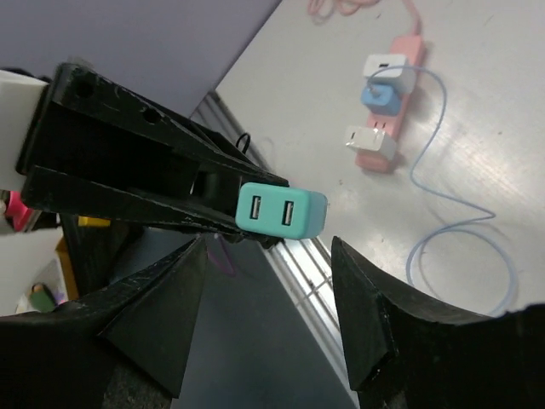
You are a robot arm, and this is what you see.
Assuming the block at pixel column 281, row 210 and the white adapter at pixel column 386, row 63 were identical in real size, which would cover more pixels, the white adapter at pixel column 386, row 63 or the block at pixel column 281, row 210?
The block.

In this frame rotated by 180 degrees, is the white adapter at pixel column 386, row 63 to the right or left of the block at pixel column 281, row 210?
Left.

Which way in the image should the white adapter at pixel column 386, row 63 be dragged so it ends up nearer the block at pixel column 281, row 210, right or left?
Left.

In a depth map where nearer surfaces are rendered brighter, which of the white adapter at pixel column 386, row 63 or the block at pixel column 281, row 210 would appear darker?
The white adapter.

